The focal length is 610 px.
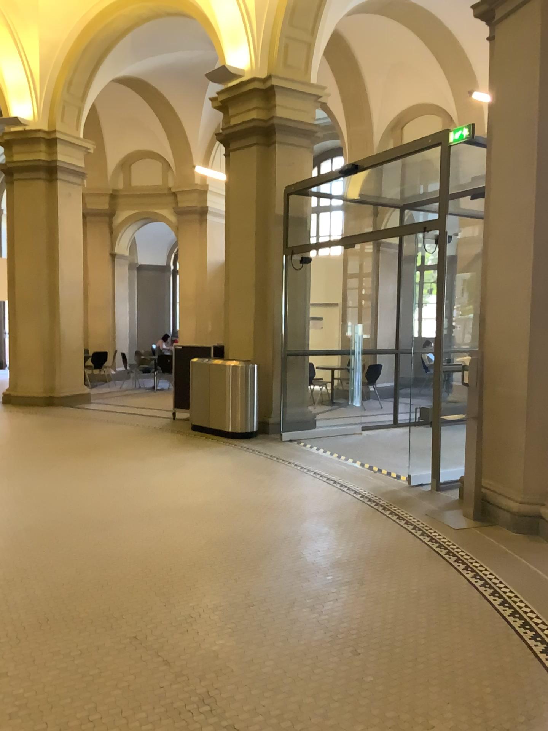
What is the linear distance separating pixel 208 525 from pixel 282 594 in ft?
3.96

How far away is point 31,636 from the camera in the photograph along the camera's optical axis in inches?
115

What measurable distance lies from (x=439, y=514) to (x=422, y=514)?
14 cm

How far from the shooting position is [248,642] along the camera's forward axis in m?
2.89

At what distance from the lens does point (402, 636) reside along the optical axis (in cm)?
298

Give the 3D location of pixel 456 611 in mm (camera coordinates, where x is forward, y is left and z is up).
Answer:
(3252, -982, -1354)

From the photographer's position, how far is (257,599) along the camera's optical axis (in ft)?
10.9

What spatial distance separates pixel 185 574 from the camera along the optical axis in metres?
3.65

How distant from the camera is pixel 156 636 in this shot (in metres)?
2.94

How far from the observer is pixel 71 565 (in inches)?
148

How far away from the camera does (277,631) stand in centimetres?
300

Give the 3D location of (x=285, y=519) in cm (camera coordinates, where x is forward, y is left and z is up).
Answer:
(465, -10, -124)

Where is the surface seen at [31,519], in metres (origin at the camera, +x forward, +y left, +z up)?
(4.52, 1.79, -1.20)

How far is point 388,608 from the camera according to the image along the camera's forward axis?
129 inches
